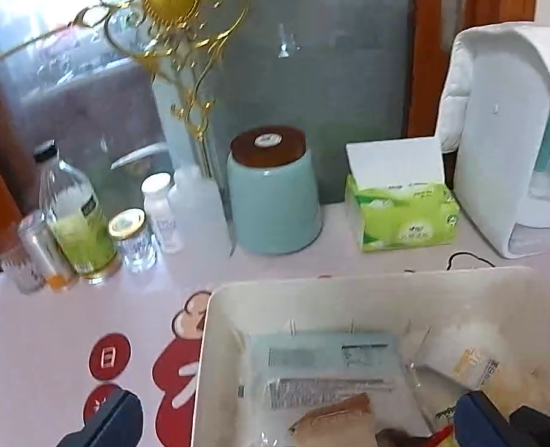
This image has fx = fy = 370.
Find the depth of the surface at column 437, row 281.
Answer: 30.8 centimetres.
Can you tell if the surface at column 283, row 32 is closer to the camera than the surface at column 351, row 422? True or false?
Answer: False.
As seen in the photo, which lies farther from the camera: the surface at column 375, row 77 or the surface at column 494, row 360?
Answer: The surface at column 375, row 77.
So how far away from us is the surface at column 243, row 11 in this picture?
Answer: 38.9 centimetres.
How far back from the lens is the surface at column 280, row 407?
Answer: 25.5 centimetres.
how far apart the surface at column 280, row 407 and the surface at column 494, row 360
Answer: 21.0 centimetres.
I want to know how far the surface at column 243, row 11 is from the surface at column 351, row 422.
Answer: 43.3 centimetres.
